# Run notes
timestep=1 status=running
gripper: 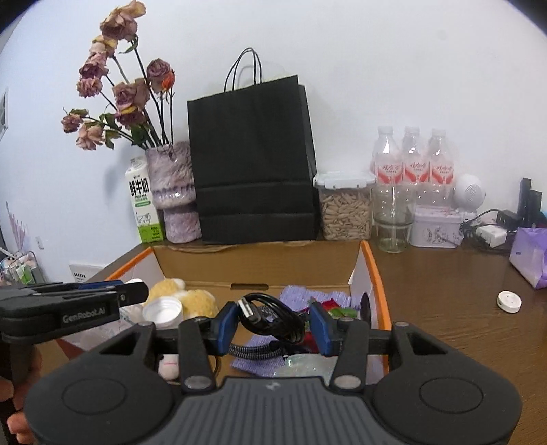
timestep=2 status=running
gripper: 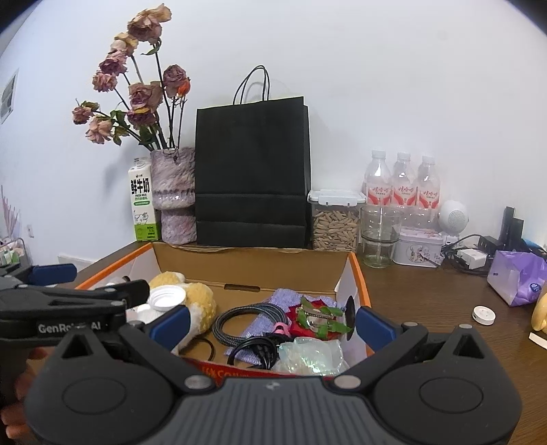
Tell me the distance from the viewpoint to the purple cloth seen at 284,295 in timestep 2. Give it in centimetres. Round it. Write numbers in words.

thirty-five centimetres

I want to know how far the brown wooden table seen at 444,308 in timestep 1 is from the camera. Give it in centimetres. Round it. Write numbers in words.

twenty-seven centimetres

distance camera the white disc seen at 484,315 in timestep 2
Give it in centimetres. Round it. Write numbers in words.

twenty-seven centimetres

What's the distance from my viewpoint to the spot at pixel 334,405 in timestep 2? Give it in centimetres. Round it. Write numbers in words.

five centimetres

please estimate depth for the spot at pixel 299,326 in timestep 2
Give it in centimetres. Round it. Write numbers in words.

twenty-five centimetres

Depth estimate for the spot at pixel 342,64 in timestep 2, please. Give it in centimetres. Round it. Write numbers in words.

forty-eight centimetres

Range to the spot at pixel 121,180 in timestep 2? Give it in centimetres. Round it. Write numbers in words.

seventy-four centimetres

